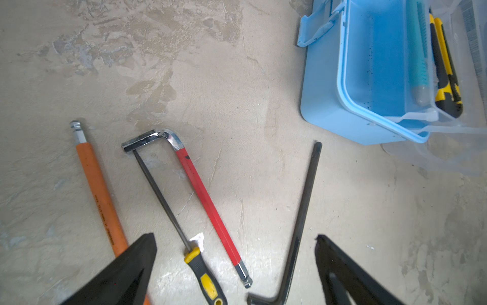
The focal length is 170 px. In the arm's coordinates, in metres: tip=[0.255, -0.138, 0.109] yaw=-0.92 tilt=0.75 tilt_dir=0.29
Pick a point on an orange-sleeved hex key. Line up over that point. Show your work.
Orange-sleeved hex key: at (87, 155)
Where the gripper would land: (204, 218)
Error right in the picture ≈ -0.107 m
Error up in the picture ≈ 0.055 m
Picture right, in the arm's axes = (cos(yaw), sin(yaw)) = (cos(-0.92), sin(-0.92)) = (0.606, -0.796)
Picture up, in the arm's axes = (-sin(yaw), cos(yaw)) = (0.796, 0.606)
Move = error right · picture right + error up · picture up = -0.107 · (0.606, -0.796) + 0.055 · (0.796, 0.606) = (-0.021, 0.119) m
New position = tip + move = (0.255, -0.138) + (-0.021, 0.119) = (0.234, -0.019) m
Distance to move = √((-0.021)² + 0.119²) = 0.121 m
Lined up already (within 0.02 m)? 0.121 ≥ 0.02, so no
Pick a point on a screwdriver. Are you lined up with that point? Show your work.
Screwdriver: at (210, 287)
Where the gripper would land: (204, 218)
Error right in the picture ≈ 0.006 m
Error up in the picture ≈ -0.056 m
Picture right, in the arm's axes = (cos(yaw), sin(yaw)) = (cos(-0.92), sin(-0.92)) = (0.606, -0.796)
Picture up, in the arm's axes = (-sin(yaw), cos(yaw)) = (0.796, 0.606)
Move = error right · picture right + error up · picture up = 0.006 · (0.606, -0.796) + (-0.056) · (0.796, 0.606) = (-0.041, -0.039) m
New position = tip + move = (0.255, -0.138) + (-0.041, -0.039) = (0.214, -0.177) m
Distance to move = √((-0.041)² + (-0.039)²) = 0.057 m
Lined up (within 0.02 m)? 0.057 ≥ 0.02, so no
